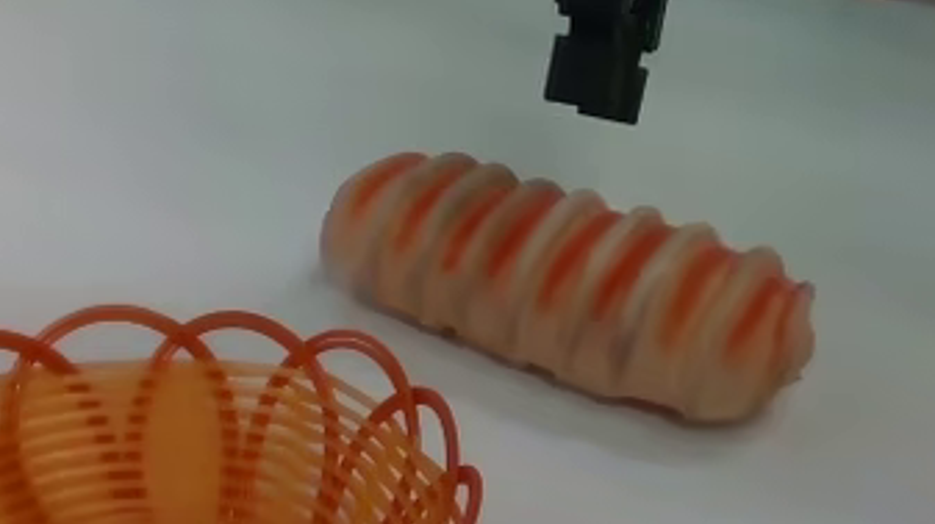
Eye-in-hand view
[request] How long is the bread at pixel 645,309, as best you can tell, in cm?
[reply] around 14.0 centimeters
